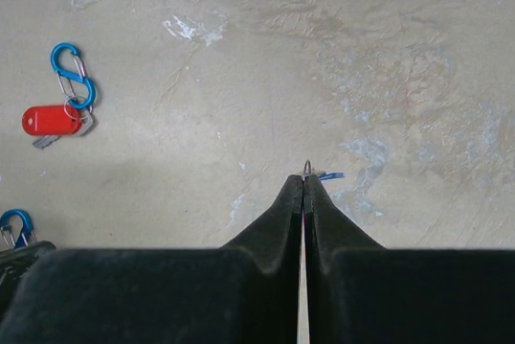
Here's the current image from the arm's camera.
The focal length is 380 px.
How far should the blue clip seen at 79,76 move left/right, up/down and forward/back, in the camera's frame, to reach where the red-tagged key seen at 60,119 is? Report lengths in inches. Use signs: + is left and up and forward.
+0.7, -1.2, +0.2

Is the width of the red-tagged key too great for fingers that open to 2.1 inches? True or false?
False

